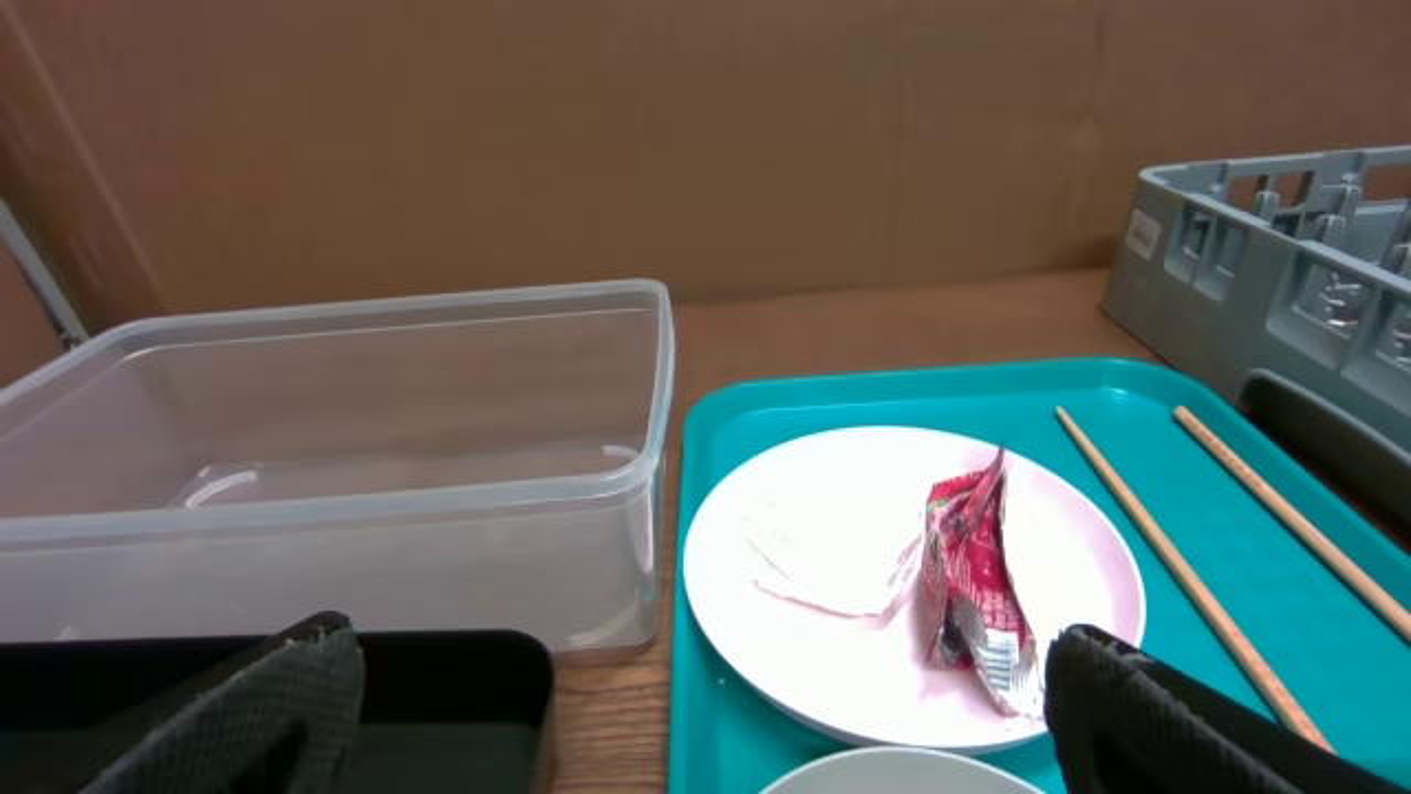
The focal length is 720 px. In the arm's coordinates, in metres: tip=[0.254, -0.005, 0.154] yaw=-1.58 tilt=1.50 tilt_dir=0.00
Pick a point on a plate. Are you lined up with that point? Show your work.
Plate: at (834, 664)
Going straight down, the gripper lands: below the picture
Error right in the picture ≈ 0.040 m
Error up in the picture ≈ 0.122 m
Picture right, in the arm's axes = (cos(yaw), sin(yaw)) = (cos(-1.58), sin(-1.58)) = (-0.009, -1.000)
Picture up, in the arm's axes = (-sin(yaw), cos(yaw)) = (1.000, -0.009)
Move = error right · picture right + error up · picture up = 0.040 · (-0.009, -1.000) + 0.122 · (1.000, -0.009) = (0.122, -0.041) m
Goal = tip + move = (0.254, -0.005) + (0.122, -0.041) = (0.376, -0.046) m
Distance to move = √(0.122² + (-0.041)²) = 0.129 m
Lined up (within 0.02 m)? 0.129 ≥ 0.02, so no
